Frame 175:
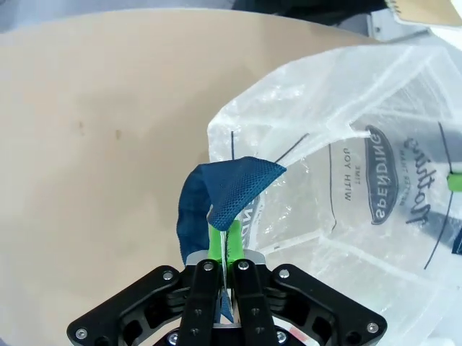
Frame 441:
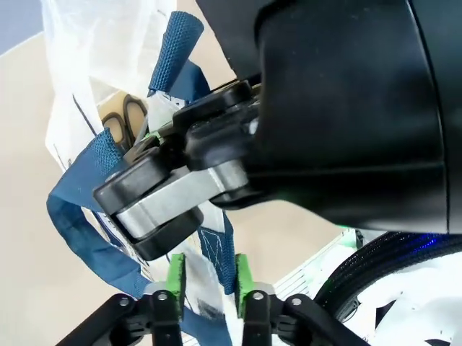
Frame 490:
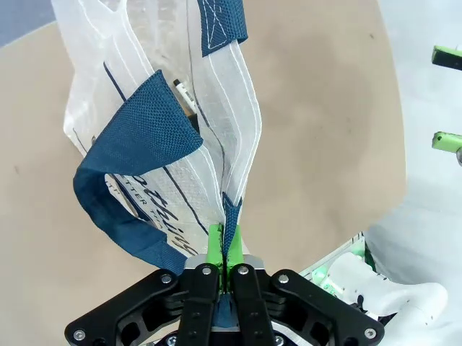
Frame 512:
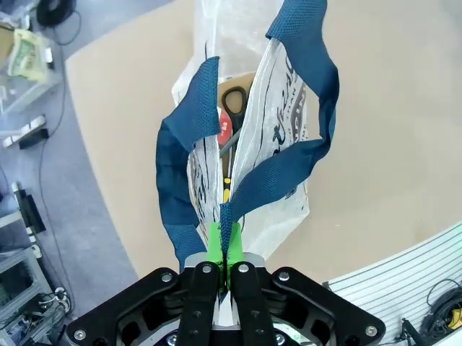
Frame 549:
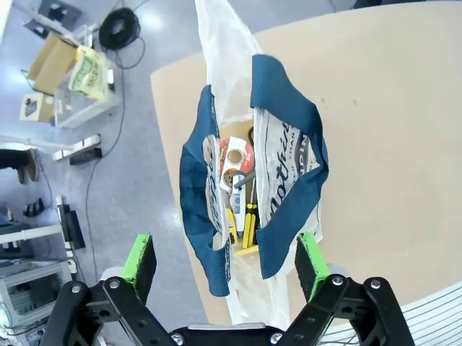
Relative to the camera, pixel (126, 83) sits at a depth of 1469 mm.
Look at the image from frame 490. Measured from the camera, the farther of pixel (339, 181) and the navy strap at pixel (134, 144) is pixel (339, 181).
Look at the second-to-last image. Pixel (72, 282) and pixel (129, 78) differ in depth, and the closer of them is pixel (129, 78).
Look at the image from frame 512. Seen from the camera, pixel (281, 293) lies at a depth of 99 mm.
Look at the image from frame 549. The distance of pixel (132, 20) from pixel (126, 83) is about 460 mm.
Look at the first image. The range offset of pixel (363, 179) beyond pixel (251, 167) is 192 mm.
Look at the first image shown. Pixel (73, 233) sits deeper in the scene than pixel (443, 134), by 147 mm.
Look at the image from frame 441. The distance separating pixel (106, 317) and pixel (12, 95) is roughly 353 mm.
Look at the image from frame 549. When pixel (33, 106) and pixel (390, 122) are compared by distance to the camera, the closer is pixel (390, 122).
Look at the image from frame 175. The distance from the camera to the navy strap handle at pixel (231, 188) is 129 mm.
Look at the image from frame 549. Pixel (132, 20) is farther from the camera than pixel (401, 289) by 1045 mm.
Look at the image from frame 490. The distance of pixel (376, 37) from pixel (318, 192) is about 399 mm.
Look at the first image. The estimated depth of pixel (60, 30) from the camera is 294 mm.
